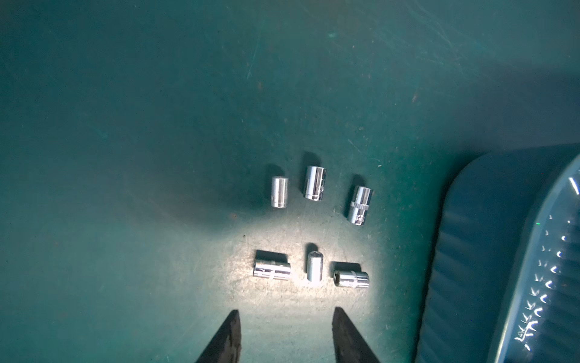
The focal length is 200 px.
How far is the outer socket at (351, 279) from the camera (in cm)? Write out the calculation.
True span ≈ 2.7 cm
Opposite edges: (333, 278), (369, 280)
Span in pixels = sqrt((369 - 333)^2 + (280 - 278)^2) = 36 px
Distance = focal length * true span / span in pixels = 200 * 2.7 / 36 = 15.0 cm
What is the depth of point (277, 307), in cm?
15.7
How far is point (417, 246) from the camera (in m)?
0.167
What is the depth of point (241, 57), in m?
0.120
